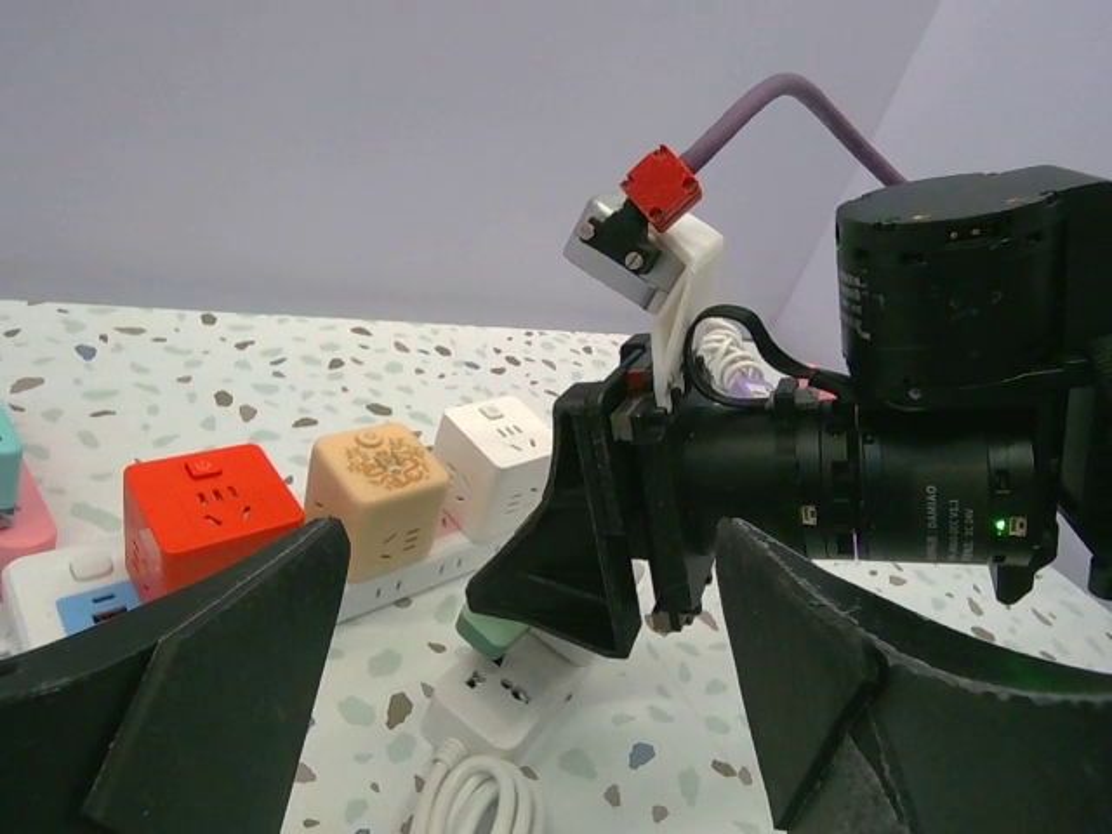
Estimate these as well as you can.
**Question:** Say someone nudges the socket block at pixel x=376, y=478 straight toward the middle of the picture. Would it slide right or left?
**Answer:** right

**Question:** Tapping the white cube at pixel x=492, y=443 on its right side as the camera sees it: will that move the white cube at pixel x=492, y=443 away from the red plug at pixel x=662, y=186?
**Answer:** yes

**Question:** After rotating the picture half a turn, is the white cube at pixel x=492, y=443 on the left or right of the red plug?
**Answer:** right

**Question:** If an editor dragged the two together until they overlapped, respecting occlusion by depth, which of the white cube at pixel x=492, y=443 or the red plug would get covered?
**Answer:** the white cube

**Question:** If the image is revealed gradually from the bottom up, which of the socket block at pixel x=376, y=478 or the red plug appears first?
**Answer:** the socket block

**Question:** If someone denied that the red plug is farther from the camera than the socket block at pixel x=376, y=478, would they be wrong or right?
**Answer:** right

